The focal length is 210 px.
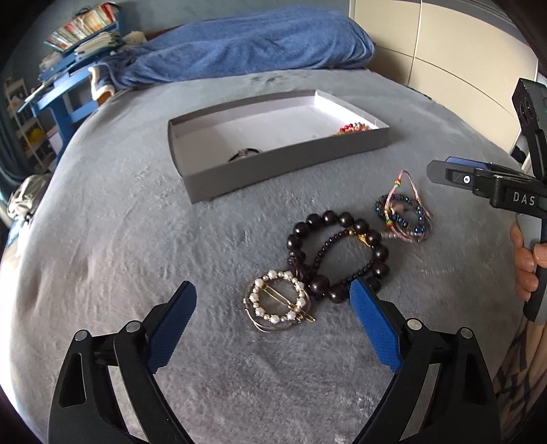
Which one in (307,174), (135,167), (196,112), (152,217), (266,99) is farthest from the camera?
(266,99)

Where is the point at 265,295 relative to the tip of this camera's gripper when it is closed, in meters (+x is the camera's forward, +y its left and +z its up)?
(0.019, 0.005, -0.017)

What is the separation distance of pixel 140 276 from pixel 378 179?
0.279 metres

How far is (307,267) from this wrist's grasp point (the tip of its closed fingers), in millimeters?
35

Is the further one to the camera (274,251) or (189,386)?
(274,251)

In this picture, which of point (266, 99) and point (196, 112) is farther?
point (266, 99)

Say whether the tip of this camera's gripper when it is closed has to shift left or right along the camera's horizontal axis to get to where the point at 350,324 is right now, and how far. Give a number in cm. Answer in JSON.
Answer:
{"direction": "right", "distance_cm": 5.5}

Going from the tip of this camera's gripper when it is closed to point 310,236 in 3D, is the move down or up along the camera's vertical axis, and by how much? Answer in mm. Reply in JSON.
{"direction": "up", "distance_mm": 25}

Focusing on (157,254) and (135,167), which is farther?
(135,167)

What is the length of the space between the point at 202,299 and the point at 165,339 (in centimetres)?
7.8

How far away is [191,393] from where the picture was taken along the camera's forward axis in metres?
0.099

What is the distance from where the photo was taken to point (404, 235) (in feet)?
0.580

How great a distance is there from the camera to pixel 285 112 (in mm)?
354

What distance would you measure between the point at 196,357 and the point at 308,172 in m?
0.215

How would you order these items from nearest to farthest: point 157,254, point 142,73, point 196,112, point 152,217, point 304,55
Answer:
point 157,254
point 152,217
point 196,112
point 142,73
point 304,55

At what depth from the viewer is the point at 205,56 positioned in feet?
2.194

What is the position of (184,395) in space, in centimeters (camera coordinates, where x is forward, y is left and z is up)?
(9.7, 6.0, -11.4)

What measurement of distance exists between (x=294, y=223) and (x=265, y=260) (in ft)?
0.149

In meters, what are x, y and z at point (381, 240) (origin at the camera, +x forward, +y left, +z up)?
(0.177, -0.100, -0.014)

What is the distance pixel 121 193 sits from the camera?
0.738ft

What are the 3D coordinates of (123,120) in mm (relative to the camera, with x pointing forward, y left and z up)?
(418, 415, 293)

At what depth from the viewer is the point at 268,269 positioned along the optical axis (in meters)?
0.163

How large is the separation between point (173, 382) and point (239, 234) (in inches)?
5.30

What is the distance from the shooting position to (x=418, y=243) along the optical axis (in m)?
0.173

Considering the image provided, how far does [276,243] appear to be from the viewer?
17.8 cm

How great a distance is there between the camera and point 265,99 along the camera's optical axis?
0.337 metres
